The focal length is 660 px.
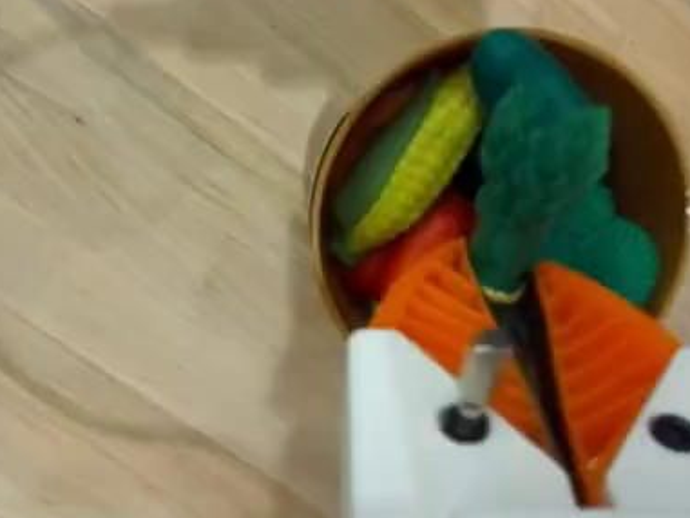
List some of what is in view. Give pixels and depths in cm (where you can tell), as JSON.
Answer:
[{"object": "small round orange bucket", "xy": [665, 143], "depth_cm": 25.4}, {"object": "knobbly dark green toy vegetable", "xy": [546, 182]}]

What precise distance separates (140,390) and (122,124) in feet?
0.428

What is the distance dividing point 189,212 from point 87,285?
6.1cm

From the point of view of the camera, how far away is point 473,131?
0.257 metres

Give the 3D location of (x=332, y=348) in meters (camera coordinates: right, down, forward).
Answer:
(-0.006, 0.046, 0.333)

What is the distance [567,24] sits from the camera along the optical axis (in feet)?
1.094

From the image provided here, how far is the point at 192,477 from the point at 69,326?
0.098m

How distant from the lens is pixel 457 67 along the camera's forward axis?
0.839 feet

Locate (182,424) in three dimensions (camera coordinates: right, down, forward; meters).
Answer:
(-0.082, 0.084, 0.329)

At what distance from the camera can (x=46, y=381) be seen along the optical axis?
12.64 inches

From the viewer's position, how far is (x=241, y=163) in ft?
1.054

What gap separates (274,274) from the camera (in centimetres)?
32.6

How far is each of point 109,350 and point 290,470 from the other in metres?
0.110

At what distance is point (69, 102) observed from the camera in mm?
313

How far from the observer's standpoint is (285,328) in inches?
12.97
